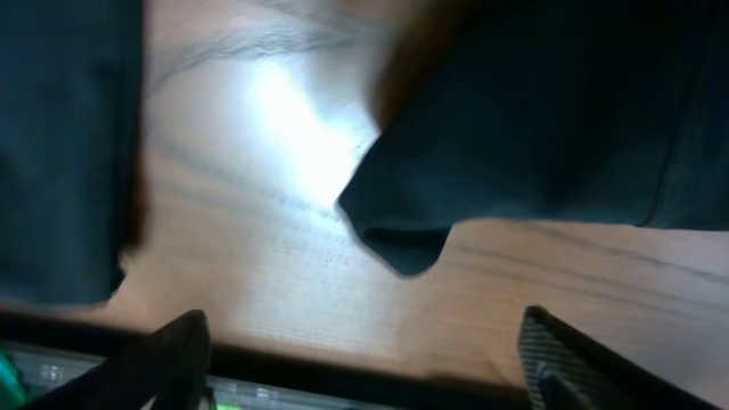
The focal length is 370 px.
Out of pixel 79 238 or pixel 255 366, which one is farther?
pixel 255 366

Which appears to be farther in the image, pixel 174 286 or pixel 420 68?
pixel 174 286

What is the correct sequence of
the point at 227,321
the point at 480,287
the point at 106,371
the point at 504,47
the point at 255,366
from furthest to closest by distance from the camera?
the point at 255,366
the point at 227,321
the point at 480,287
the point at 504,47
the point at 106,371

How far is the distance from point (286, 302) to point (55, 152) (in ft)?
0.403

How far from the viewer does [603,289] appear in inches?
6.98

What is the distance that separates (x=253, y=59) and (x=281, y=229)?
7.5 centimetres

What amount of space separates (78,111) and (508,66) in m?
0.145

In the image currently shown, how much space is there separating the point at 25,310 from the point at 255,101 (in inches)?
8.70

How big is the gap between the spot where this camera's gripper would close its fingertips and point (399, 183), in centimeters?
4.2

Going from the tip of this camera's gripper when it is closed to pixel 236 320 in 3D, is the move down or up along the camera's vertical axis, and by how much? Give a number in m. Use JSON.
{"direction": "down", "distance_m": 0.034}

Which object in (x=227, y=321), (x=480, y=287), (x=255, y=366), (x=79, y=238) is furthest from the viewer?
(x=255, y=366)

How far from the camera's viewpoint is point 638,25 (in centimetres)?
9.6

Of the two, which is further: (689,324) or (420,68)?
(689,324)

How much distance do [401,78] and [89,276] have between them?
0.151 m

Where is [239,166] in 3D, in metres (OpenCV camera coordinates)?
(-0.049, -0.015, 0.149)

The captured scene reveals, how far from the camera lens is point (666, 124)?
0.103m

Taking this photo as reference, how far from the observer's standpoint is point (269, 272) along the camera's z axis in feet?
0.616

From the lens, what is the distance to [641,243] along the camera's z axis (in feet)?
0.516

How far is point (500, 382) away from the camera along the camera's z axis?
0.780 feet

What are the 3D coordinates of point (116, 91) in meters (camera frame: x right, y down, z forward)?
(-0.085, -0.039, 0.127)

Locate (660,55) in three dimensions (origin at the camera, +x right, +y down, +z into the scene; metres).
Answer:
(0.080, -0.040, 0.098)

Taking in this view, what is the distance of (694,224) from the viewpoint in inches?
4.77

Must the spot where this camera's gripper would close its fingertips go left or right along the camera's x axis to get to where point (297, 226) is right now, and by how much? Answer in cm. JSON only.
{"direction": "left", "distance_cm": 2.8}

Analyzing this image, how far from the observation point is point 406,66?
12.0 centimetres

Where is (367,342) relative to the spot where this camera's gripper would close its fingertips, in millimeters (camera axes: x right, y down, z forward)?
(4, 48, 126)

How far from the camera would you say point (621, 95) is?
100mm

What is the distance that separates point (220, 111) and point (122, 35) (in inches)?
1.43
